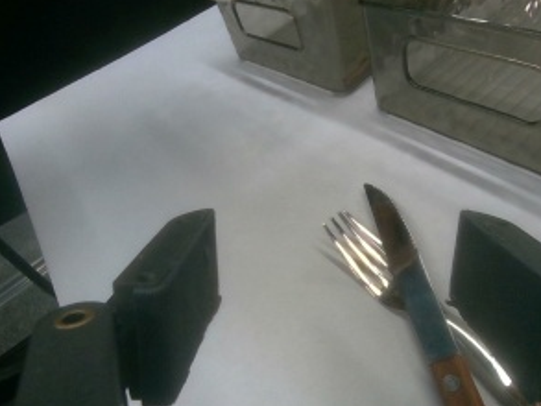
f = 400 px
the wood-handled knife near (410, 283) depth (from camera): 17.6 cm.
far object the point at (516, 82) vs the point at (325, 194): The point at (325, 194).
larger camera distance the point at (449, 61) or the point at (388, 159): The point at (388, 159).
the steel fork near (360, 251) camera distance: 20.5 cm.
the point at (316, 214) z-depth: 23.2 cm.
